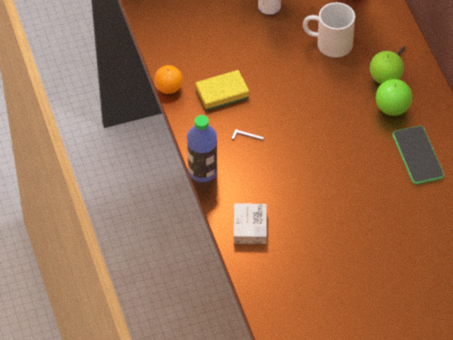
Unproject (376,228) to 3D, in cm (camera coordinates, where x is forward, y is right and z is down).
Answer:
(410.4, 32.5, 12.7)

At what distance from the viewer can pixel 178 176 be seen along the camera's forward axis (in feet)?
17.054

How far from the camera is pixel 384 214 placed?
13.538 feet

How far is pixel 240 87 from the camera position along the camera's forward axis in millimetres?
4313

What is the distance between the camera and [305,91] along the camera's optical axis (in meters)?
4.340

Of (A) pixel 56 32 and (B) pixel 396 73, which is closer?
(B) pixel 396 73

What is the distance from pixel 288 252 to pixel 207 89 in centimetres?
46.9

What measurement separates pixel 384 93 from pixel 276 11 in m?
0.388

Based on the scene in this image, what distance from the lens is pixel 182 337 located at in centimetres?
488.0

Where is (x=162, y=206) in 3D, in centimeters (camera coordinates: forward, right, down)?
(513.5, -17.4, 9.9)

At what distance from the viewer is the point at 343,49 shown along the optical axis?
172.75 inches

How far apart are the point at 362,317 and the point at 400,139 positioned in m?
0.480

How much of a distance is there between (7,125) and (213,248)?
71.8 centimetres

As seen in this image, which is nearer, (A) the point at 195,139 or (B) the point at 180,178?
(A) the point at 195,139

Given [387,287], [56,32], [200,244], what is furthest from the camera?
[56,32]

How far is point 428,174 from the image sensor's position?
164.67 inches

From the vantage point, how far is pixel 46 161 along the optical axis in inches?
161.06
